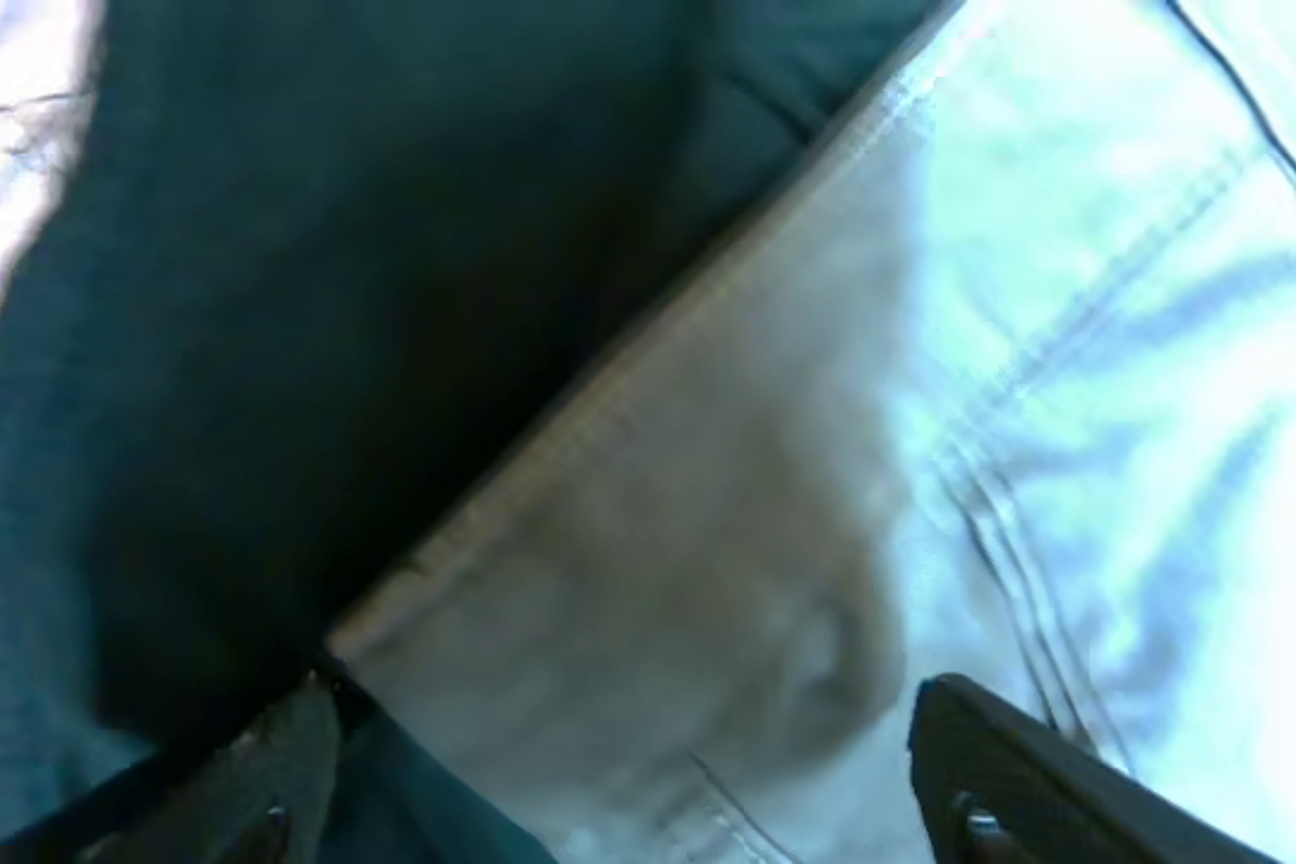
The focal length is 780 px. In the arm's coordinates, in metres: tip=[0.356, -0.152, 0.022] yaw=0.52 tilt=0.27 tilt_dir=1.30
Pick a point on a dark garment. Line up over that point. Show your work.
Dark garment: at (397, 190)
Going straight down, the gripper lands at: (614, 697)
Offset right in the picture ≈ -0.025 m
Offset up in the picture ≈ 0.061 m
Picture right, in the arm's axes = (cos(yaw), sin(yaw)) = (cos(0.52), sin(0.52)) = (0.868, 0.497)
Picture up, in the arm's axes = (-sin(yaw), cos(yaw)) = (-0.497, 0.868)
Move = offset right × picture right + offset up × picture up = -0.025 × (0.868, 0.497) + 0.061 × (-0.497, 0.868) = (-0.052, 0.041) m
New position = tip + move = (0.356, -0.152) + (-0.052, 0.041) = (0.304, -0.111) m
Distance to move = √((-0.052)² + 0.041²) = 0.066 m
Lined up before the move (within 0.02 m)? 0.066 ≥ 0.02, so no
